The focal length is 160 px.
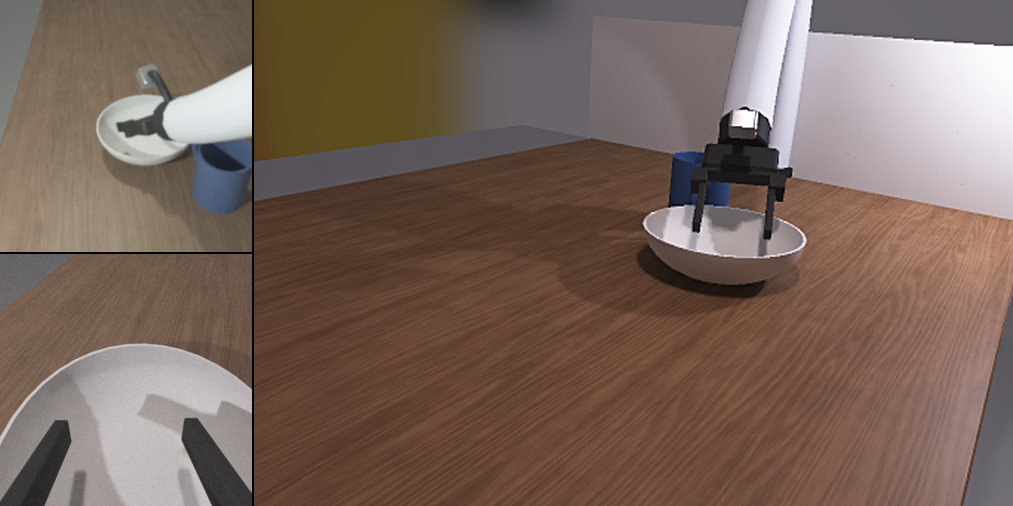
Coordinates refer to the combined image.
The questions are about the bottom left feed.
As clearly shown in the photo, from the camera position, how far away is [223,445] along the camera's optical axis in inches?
5.45

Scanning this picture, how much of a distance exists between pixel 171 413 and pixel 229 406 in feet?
0.17

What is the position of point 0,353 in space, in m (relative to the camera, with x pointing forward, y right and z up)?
(0.233, -0.182, 0.038)

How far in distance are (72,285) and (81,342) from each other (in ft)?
0.58

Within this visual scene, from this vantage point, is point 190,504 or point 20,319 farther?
point 20,319

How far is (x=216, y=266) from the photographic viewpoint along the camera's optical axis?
35.9cm

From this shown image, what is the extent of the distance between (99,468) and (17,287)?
2.78 metres

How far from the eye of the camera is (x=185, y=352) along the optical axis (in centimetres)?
14.8

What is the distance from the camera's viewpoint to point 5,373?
0.21 m

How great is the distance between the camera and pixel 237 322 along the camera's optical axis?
0.25 meters

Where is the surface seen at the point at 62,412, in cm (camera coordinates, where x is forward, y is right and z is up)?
(15.1, -6.0, -3.0)

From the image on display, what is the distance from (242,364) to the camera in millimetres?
207

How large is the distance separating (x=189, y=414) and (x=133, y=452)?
2.62 inches

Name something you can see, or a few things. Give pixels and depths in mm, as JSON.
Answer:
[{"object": "bowl", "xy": [132, 426], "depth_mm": 164}]

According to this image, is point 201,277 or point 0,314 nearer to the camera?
point 0,314

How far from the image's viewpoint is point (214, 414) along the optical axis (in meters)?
0.15

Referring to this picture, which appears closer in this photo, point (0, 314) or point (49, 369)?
point (49, 369)

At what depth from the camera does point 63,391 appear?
0.15 metres
